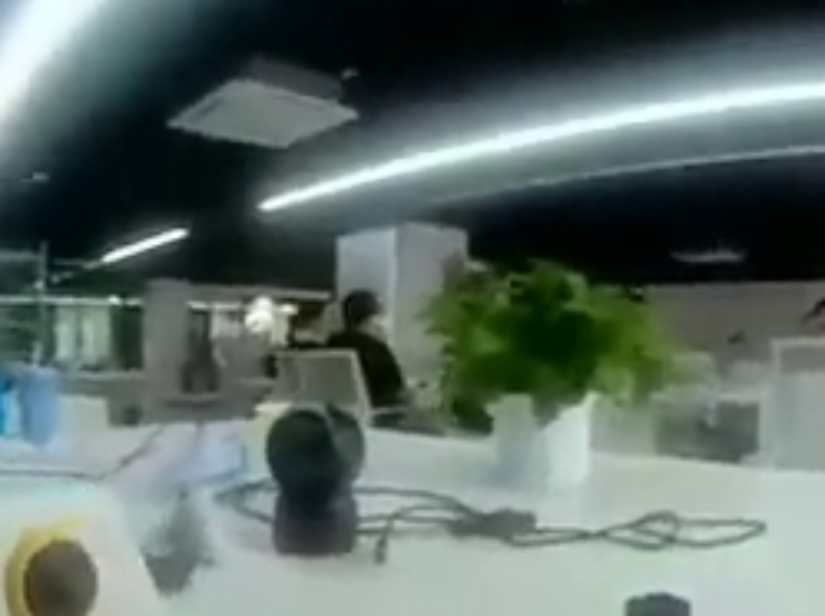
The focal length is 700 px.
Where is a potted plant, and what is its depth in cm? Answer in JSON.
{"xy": [541, 342], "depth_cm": 90.2}
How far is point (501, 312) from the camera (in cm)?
91.7
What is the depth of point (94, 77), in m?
3.376
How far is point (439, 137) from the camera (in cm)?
447.6
